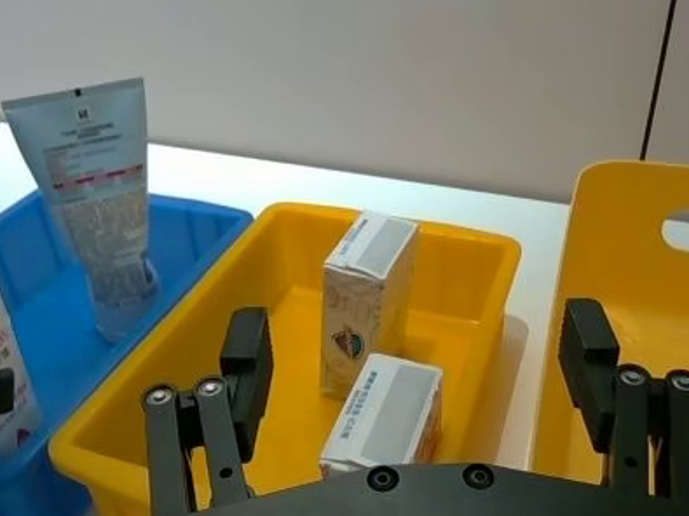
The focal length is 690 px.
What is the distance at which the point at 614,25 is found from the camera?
48.7cm

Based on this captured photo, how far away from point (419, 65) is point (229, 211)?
0.708ft

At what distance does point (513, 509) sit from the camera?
114 mm

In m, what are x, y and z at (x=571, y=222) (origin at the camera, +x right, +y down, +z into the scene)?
(0.131, -0.021, 0.388)

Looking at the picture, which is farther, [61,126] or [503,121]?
[503,121]

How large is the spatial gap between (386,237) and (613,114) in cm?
26.0

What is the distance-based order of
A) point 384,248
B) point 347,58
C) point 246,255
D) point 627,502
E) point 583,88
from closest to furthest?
point 627,502 → point 384,248 → point 246,255 → point 583,88 → point 347,58

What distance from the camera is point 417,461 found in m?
0.261

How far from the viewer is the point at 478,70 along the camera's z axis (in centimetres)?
54.8

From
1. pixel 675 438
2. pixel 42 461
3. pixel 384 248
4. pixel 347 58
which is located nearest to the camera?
pixel 675 438

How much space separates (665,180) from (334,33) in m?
0.311

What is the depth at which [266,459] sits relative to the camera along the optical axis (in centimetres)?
37.6

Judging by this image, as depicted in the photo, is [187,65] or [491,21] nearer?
[491,21]

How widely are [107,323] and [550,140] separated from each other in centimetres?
36.5

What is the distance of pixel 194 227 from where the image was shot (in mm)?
482

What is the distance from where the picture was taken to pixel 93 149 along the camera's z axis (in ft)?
1.307

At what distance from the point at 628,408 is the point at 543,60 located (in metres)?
0.434

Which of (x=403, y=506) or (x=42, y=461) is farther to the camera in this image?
(x=42, y=461)

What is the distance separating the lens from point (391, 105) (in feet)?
1.961

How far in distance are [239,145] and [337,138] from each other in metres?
0.110

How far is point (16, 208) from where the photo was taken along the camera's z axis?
48.1 centimetres

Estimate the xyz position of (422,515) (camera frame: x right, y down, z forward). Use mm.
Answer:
(13, 43, 115)

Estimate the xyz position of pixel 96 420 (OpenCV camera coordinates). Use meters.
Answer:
(-0.114, 0.076, 0.327)
